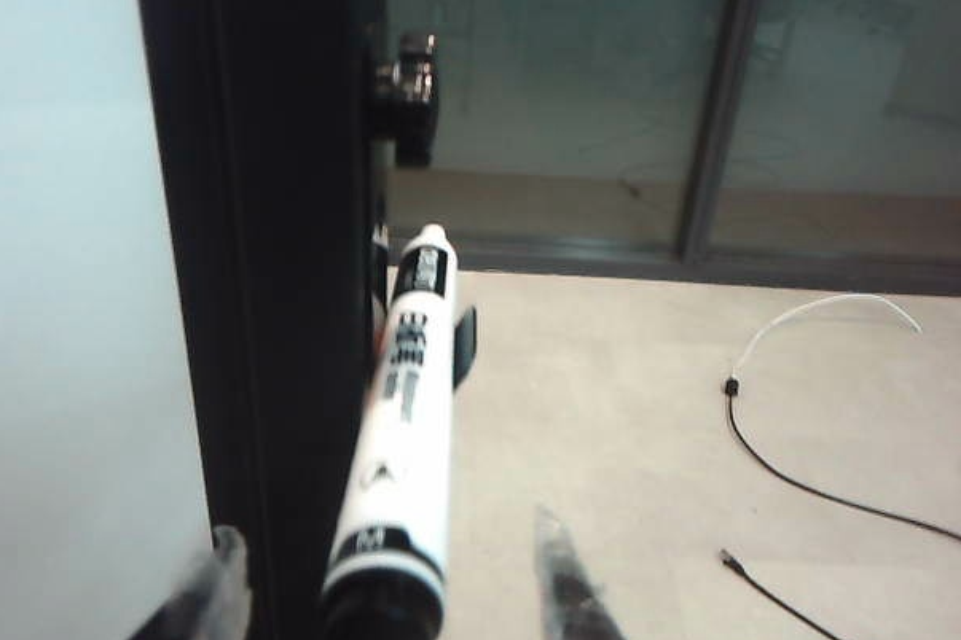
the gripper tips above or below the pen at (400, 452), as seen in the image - below
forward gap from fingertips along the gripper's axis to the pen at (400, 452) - 0.6in
